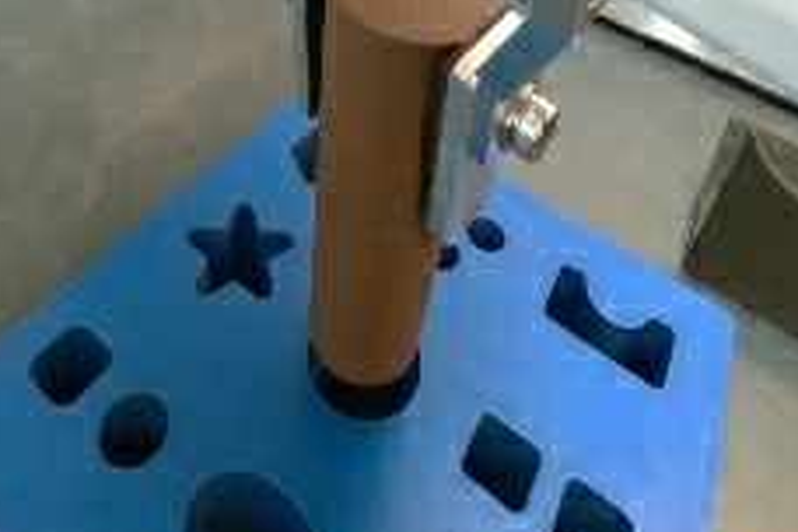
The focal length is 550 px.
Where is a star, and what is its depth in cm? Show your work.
Location: (239, 253)
Edge pixels: (193, 246), (277, 251)
Span in pixels = sqrt((277 - 193)**2 + (251 - 246)**2) = 84 px
True span ~ 3.7 cm
Distance from the camera = focal length * true span / span in pixels = 550 * 3.7 / 84 = 24.2 cm
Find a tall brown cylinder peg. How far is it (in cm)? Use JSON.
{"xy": [400, 1], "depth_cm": 12.0}
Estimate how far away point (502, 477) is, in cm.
20.6
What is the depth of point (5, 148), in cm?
25.1
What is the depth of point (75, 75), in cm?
27.5
